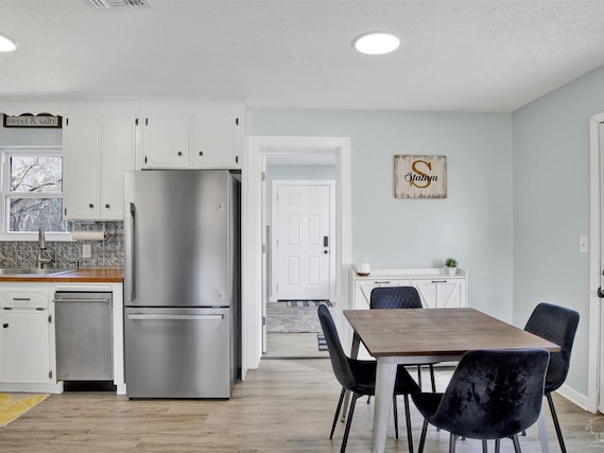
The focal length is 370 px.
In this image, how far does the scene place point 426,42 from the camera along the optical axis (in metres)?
2.21

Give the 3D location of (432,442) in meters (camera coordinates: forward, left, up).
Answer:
(2.25, -0.79, -1.30)

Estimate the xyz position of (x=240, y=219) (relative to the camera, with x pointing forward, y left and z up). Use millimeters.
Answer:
(3297, 541, 65)

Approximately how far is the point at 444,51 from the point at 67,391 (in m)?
3.68

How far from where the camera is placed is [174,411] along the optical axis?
2.67 meters

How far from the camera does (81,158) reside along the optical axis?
3250 millimetres

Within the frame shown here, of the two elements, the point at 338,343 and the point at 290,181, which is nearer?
the point at 338,343

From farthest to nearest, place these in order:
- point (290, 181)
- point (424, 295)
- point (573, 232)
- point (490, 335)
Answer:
1. point (290, 181)
2. point (424, 295)
3. point (573, 232)
4. point (490, 335)

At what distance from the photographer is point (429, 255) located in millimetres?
3550

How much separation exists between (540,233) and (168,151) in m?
3.25

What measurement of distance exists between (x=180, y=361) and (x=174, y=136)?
184cm

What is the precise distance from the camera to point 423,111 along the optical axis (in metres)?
3.54

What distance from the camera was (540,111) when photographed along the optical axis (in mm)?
3142

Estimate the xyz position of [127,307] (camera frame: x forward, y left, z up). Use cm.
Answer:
(280, 130, -60)

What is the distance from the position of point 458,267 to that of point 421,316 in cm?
140

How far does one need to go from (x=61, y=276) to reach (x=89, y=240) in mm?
629

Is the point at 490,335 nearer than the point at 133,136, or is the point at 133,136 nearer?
the point at 490,335

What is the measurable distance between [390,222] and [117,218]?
2437 millimetres

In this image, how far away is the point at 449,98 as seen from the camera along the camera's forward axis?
318cm

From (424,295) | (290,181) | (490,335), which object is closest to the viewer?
(490,335)

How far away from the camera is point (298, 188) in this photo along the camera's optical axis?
6.29 meters

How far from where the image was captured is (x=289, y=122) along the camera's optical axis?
11.4 ft

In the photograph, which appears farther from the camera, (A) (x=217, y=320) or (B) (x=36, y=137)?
(B) (x=36, y=137)
